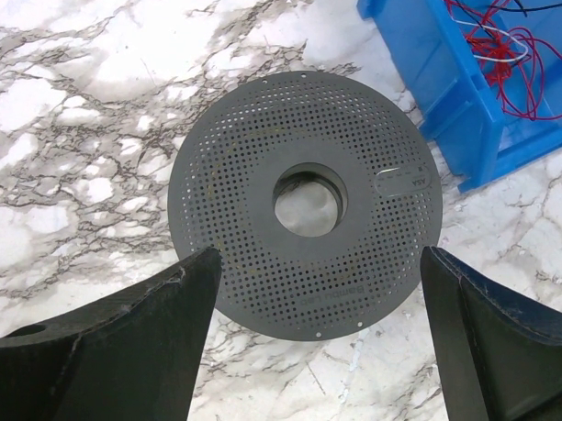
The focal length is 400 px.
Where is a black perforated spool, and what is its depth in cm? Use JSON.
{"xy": [252, 191], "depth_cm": 28.4}
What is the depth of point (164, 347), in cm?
9.9
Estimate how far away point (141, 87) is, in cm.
35.2
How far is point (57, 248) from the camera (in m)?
0.32
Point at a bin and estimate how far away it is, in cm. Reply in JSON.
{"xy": [462, 109], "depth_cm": 28.8}
